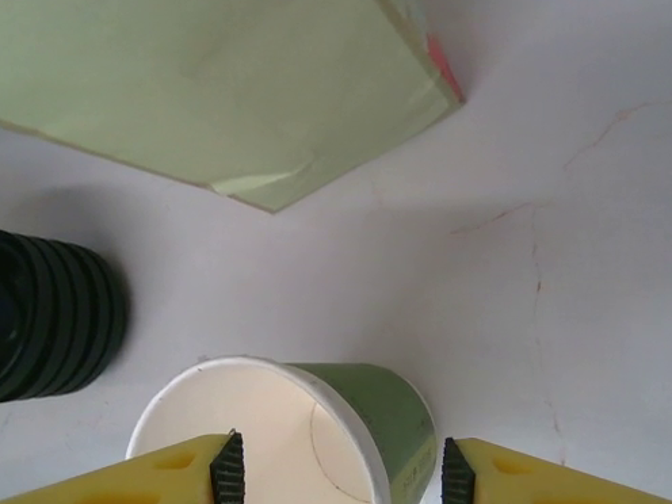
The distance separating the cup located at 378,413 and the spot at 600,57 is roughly 17.1 cm.
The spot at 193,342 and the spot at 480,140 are 18.2 cm apart.
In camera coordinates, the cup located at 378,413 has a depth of 16.6 cm.
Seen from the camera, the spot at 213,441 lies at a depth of 8.5 cm.
